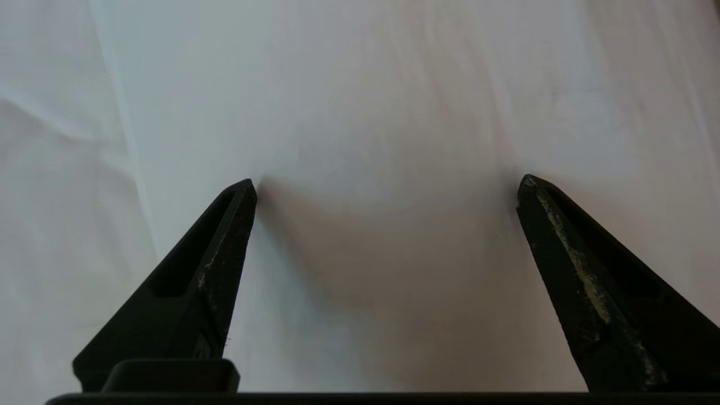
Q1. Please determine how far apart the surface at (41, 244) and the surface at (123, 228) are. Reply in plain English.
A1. Going straight from the surface at (41, 244) to the surface at (123, 228) covers 4.5 cm.

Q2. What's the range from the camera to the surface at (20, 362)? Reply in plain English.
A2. The depth of the surface at (20, 362) is 21.1 cm.

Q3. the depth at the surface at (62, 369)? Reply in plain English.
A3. Along the camera's viewing axis, the surface at (62, 369) is 21.6 cm out.

